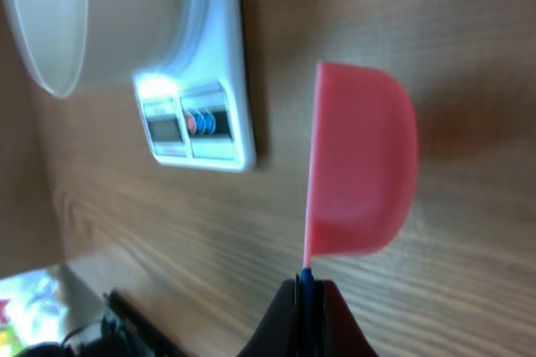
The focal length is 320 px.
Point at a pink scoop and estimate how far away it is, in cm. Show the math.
Position in the image: (363, 162)
Opposite edges: (357, 254), (370, 69)
Size in the image = √((370 − 357)² + (254 − 69)²) = 185 px
True size ≈ 6.1 cm
Distance from the camera = focal length × true size / size in the image = 320 × 6.1 / 185 = 10.6 cm
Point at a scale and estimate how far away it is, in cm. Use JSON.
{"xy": [191, 93], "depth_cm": 25.0}
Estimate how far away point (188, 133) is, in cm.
27.1
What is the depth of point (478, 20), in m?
0.136
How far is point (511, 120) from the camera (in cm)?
13.4
